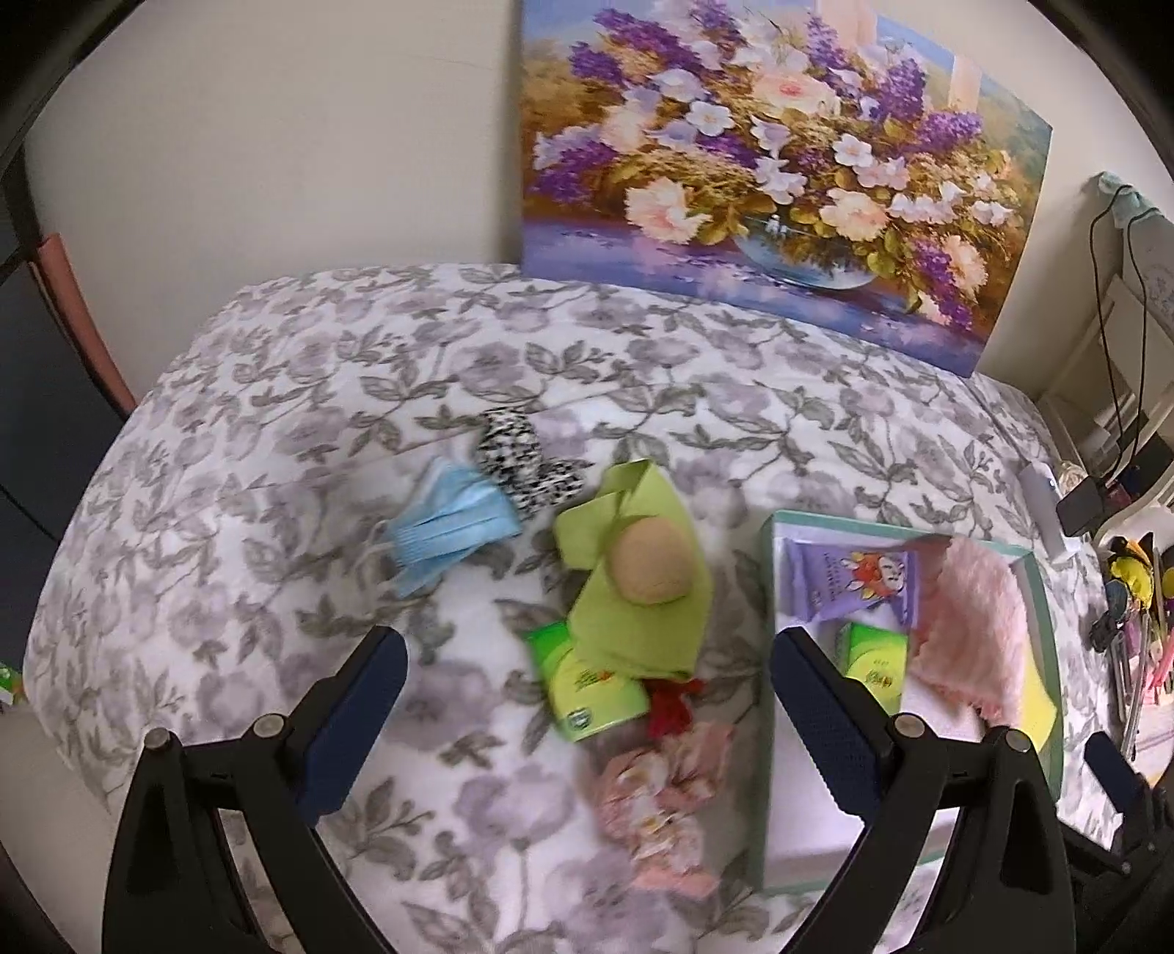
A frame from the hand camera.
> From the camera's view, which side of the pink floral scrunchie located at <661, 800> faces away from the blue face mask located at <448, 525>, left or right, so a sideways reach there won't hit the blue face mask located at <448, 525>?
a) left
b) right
b)
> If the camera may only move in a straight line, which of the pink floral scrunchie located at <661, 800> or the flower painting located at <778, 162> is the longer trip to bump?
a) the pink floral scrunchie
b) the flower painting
b)
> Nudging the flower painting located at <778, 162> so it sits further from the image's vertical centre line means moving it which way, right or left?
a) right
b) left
a)
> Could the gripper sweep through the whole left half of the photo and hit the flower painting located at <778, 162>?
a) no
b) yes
a)
